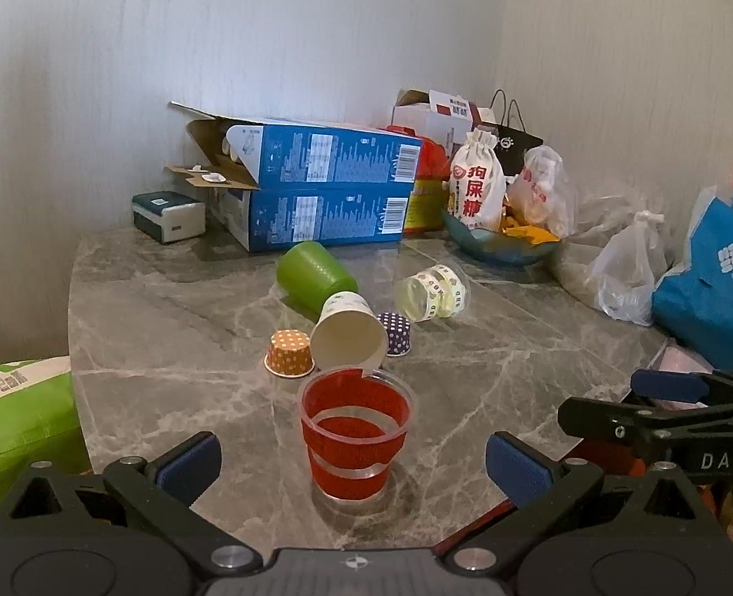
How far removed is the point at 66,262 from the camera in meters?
0.652

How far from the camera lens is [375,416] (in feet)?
0.893

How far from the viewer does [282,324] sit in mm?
461

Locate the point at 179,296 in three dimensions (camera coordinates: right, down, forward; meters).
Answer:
(-0.236, -0.005, 0.484)

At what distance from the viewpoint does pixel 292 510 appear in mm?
247

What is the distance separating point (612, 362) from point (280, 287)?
18.67 inches

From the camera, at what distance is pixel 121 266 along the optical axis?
541mm

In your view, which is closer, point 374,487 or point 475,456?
point 374,487

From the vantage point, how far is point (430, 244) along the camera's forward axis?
81.5cm

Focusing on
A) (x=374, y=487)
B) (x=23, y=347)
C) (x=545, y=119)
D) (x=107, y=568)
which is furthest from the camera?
(x=545, y=119)

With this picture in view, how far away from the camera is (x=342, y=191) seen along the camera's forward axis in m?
0.678

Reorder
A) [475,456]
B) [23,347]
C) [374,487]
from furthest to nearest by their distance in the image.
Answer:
[23,347] → [475,456] → [374,487]

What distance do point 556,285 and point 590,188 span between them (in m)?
0.462

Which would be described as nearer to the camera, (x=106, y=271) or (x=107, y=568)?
(x=107, y=568)

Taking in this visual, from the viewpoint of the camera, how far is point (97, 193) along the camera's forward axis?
64.6 centimetres

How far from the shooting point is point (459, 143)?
985 millimetres

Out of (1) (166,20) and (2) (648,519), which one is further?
(1) (166,20)

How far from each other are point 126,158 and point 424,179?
58.9 cm

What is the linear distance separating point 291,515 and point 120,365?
232mm

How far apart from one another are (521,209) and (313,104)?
502 millimetres

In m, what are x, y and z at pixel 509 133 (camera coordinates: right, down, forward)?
(0.398, -0.464, 1.035)

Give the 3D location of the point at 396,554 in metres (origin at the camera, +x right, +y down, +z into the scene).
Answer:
(0.005, 0.041, 0.057)

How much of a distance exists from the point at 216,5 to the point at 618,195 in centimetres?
90.5
